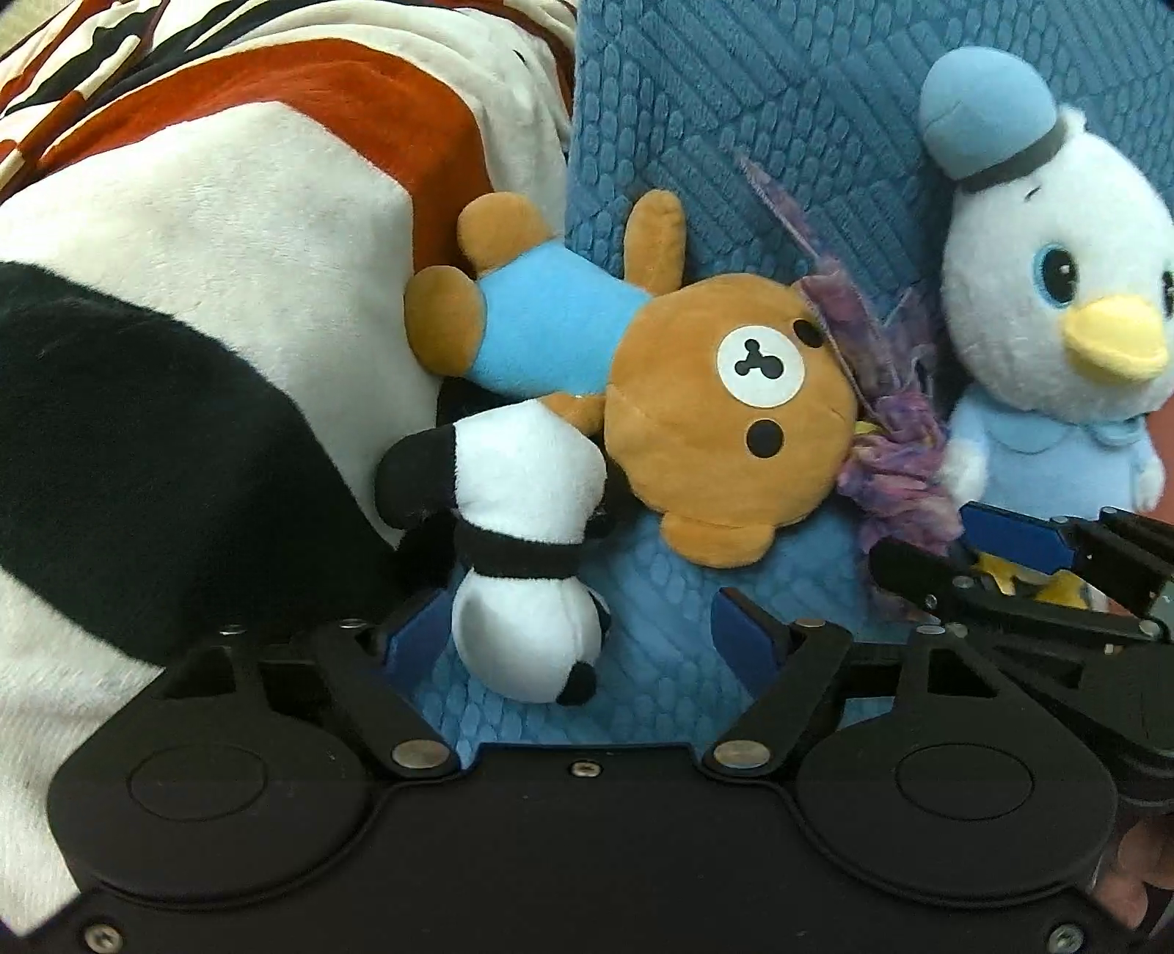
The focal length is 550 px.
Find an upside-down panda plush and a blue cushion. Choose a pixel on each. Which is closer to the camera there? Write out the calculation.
Upside-down panda plush: at (525, 558), depth: about 18.0 cm
Blue cushion: at (771, 111), depth: about 20.2 cm
Depths: 18.0 < 20.2
Answer: upside-down panda plush
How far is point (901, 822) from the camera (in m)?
0.04
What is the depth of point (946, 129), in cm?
14.8
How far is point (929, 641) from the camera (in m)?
0.08
